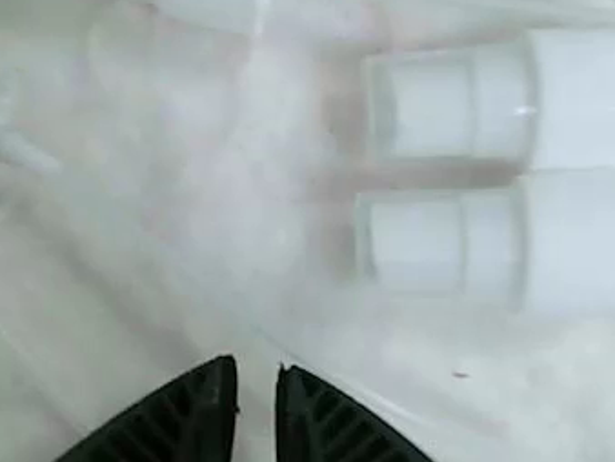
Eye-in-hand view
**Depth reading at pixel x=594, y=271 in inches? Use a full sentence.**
Seen from the camera, pixel x=594, y=271 lies at a depth of 4.8 in.

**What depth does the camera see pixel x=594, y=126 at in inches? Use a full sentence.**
Relative to the camera, pixel x=594, y=126 sits at a depth of 5.0 in.

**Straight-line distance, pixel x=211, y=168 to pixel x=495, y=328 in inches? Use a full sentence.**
The estimated distance from pixel x=495, y=328 to pixel x=211, y=168 is 2.2 in.

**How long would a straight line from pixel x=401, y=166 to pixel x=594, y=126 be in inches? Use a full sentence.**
The actual distance between pixel x=401, y=166 and pixel x=594, y=126 is close to 1.3 in.

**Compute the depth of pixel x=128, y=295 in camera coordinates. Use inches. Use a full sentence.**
Relative to the camera, pixel x=128, y=295 sits at a depth of 5.6 in.

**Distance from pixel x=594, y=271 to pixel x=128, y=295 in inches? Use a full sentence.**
Between pixel x=128, y=295 and pixel x=594, y=271, the distance is 3.0 in.

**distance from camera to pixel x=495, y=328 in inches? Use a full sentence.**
The photo places pixel x=495, y=328 at a depth of 5.5 in.

